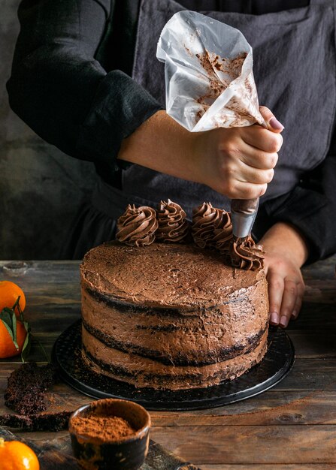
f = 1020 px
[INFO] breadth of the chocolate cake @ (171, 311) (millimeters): 192
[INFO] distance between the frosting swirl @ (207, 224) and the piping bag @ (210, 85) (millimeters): 193
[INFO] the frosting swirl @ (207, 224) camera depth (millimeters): 1123
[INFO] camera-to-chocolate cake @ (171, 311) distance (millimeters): 997
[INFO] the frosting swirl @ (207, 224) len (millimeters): 48
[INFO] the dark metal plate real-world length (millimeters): 226
